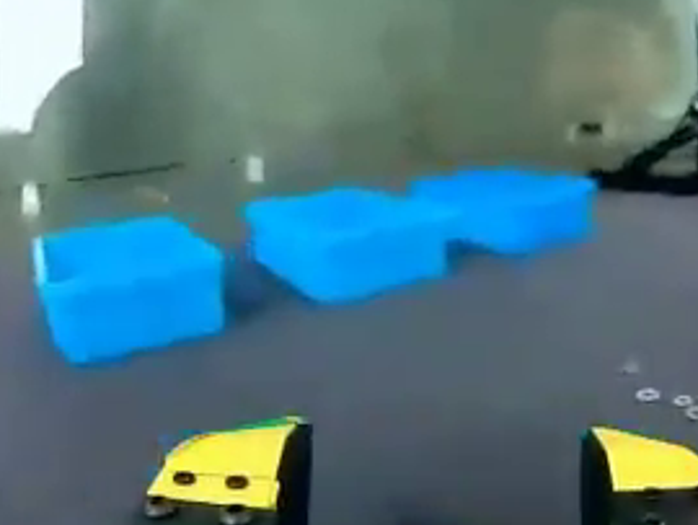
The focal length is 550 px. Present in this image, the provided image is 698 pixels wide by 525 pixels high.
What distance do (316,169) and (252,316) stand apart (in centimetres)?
39.2

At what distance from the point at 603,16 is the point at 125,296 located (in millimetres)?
1063

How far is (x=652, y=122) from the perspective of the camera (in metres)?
1.13

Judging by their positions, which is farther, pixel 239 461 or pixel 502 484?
pixel 502 484

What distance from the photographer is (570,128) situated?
96.8cm

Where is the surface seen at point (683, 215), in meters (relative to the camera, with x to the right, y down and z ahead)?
(0.382, -0.047, 0.545)

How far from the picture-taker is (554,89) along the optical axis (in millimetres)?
924

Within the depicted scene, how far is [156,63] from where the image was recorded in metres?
0.59

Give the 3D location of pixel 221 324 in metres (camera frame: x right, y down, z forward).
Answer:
(-0.083, 0.040, 0.345)

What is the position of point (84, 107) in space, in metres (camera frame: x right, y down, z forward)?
(-0.309, -0.163, 0.557)

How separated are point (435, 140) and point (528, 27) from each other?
0.29 meters

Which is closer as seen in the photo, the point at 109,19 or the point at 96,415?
the point at 96,415

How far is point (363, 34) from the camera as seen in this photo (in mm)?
714

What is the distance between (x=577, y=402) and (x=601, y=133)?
0.95 m

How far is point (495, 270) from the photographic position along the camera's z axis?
1.404 ft

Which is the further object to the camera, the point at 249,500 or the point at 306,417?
the point at 306,417

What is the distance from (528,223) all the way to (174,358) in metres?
0.31

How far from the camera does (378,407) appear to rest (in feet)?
0.81

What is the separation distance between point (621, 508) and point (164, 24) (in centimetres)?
65.2

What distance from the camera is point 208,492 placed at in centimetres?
8.3

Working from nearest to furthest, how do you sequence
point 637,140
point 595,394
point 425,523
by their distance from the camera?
point 425,523 → point 595,394 → point 637,140

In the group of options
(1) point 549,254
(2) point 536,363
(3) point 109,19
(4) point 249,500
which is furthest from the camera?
(3) point 109,19

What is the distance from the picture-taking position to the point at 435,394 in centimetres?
25.3
